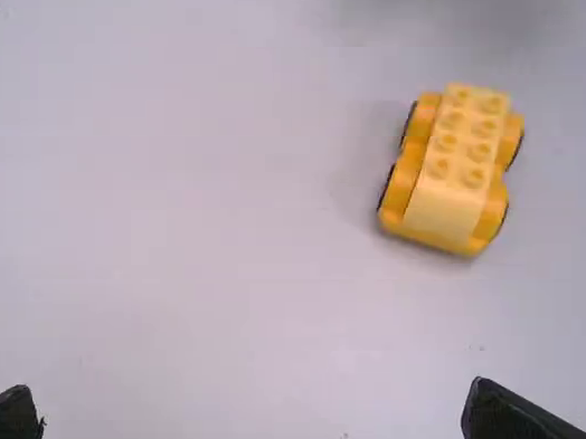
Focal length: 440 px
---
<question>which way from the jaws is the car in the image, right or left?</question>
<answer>Right.</answer>
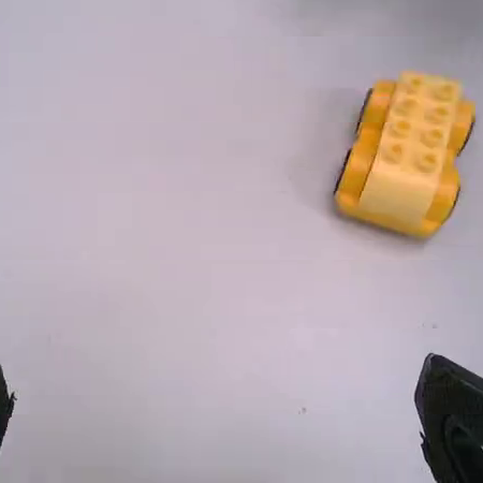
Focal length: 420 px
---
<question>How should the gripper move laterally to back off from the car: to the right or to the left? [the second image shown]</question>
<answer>Left.</answer>
